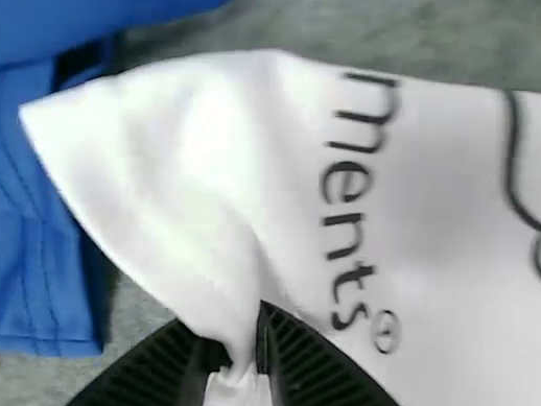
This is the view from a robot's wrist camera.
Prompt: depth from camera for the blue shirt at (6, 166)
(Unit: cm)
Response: 11.1 cm

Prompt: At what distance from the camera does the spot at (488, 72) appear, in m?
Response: 0.110 m

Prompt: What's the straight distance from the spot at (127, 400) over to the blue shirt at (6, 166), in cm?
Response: 6.3 cm

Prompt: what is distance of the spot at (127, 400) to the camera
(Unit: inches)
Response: 3.3 in

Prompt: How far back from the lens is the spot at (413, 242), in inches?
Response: 4.9 in

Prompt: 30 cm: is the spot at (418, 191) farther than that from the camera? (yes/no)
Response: No

